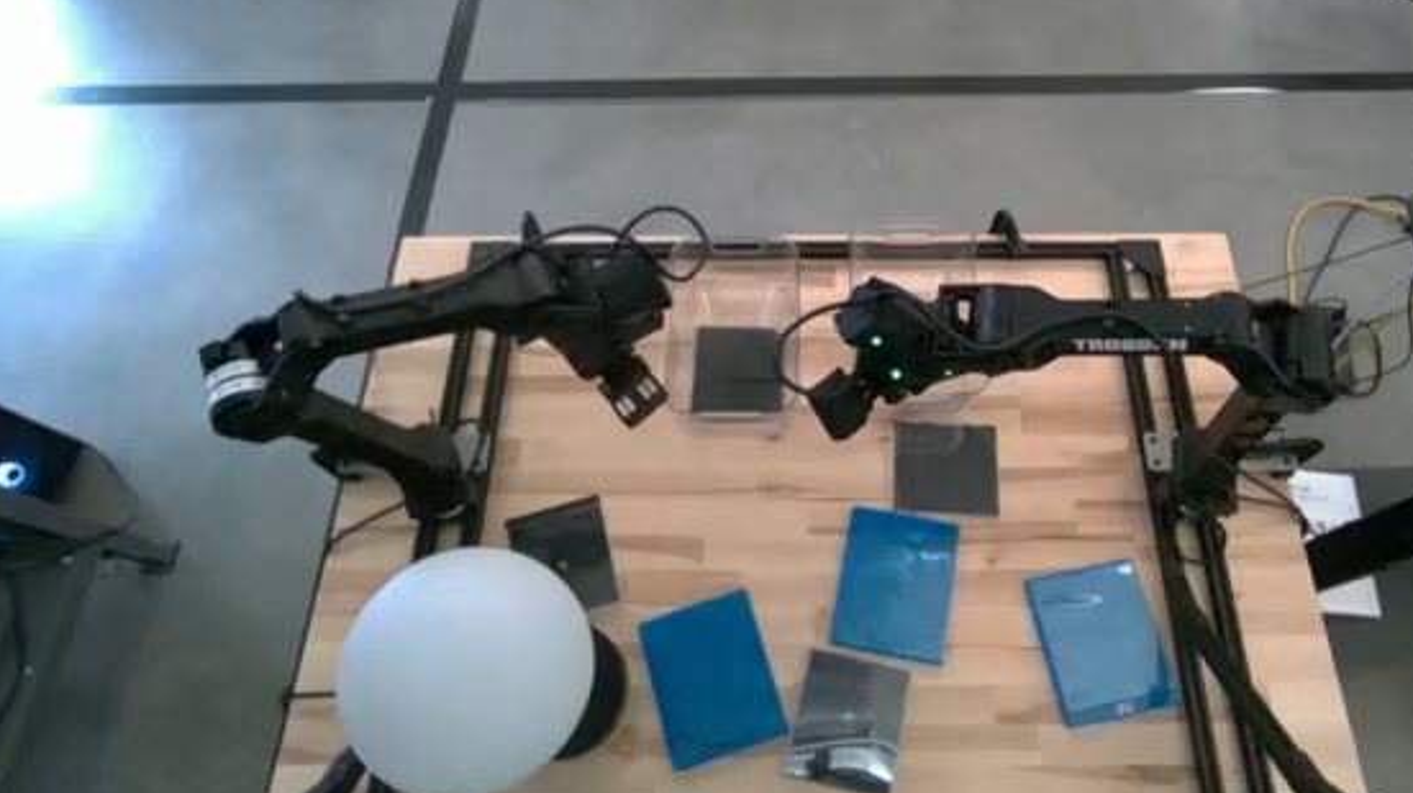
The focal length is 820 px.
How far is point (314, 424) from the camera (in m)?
0.743
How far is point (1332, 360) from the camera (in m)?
0.673
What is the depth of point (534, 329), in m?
0.736
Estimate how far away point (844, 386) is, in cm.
81.9
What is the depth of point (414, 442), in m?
0.883
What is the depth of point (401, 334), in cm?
68.9
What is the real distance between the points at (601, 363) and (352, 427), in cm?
24.4
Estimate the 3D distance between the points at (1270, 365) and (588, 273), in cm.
59.9
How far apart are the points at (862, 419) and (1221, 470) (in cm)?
39.9
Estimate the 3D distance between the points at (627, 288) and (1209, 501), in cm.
67.4
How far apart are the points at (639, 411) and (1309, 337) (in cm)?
62.2
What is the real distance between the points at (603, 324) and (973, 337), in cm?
37.0
